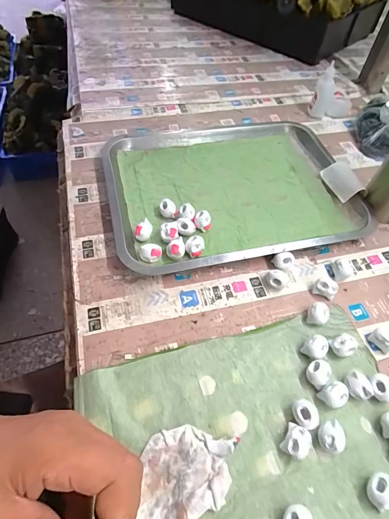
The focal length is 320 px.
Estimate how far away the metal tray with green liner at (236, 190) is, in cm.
46.3
